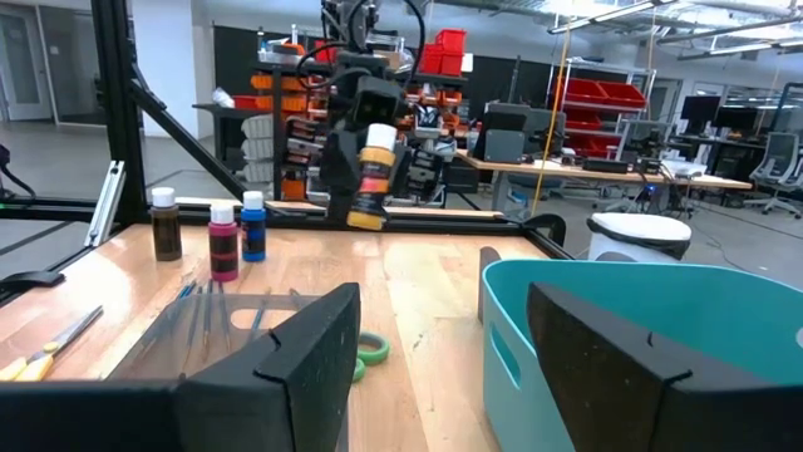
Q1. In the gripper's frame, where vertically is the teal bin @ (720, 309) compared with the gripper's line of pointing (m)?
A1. down 0.143 metres

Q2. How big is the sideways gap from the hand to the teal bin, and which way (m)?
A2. right 0.280 metres

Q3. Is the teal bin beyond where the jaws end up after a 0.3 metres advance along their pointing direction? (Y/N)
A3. N

